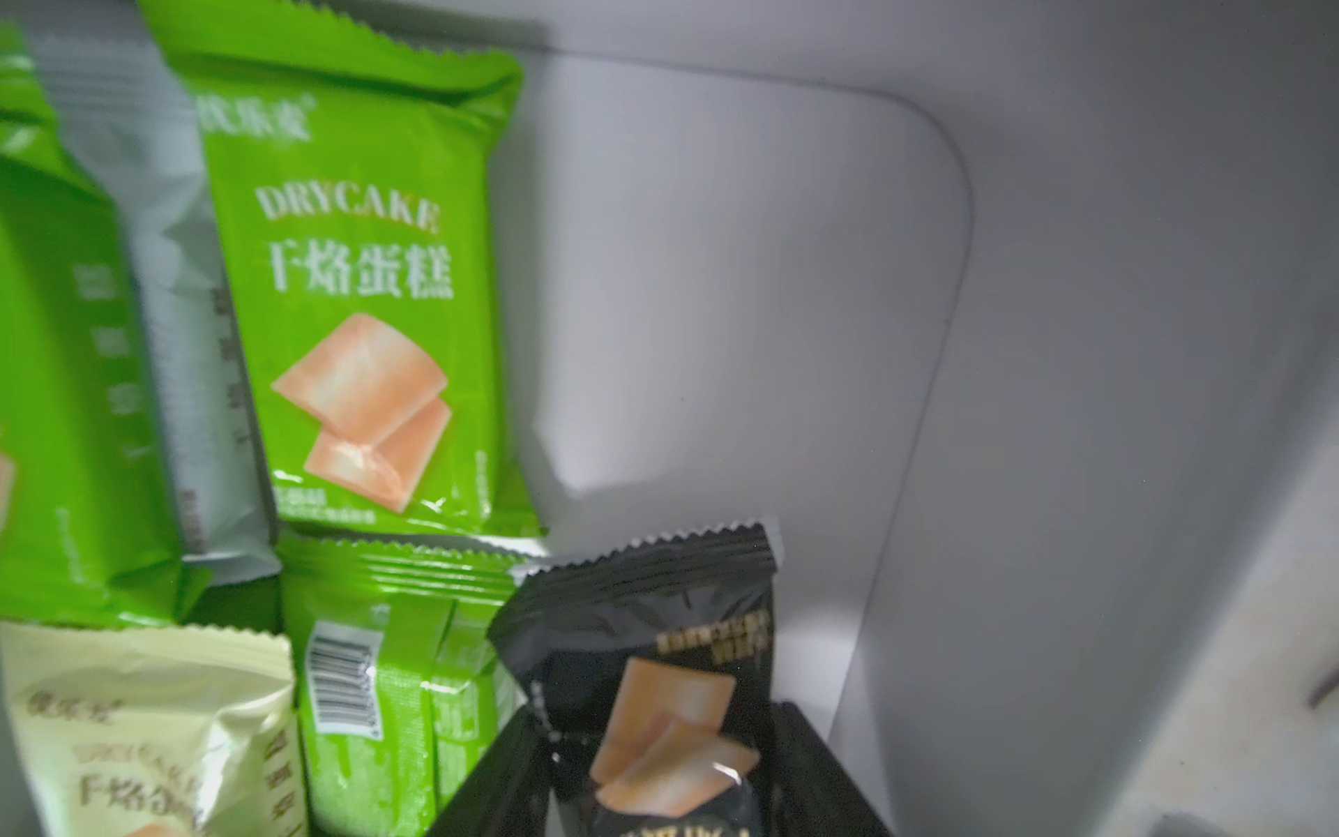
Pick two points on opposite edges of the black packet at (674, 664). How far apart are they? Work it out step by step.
Real span ~ 4.2 cm
Endpoints: (538, 721), (772, 625)
Apparent span = sqrt((772 - 538)**2 + (721 - 625)**2) = 253 px
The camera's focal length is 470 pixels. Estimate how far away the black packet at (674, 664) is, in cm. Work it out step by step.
Depth = focal length * real span / apparent span = 470 * 4.2 / 253 = 7.8 cm
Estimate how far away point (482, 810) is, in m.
0.065
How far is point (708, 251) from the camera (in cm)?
8.6
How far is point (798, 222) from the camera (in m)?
0.084
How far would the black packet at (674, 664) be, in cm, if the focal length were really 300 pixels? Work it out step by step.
Depth = focal length * real span / apparent span = 300 * 4.2 / 253 = 5.0 cm
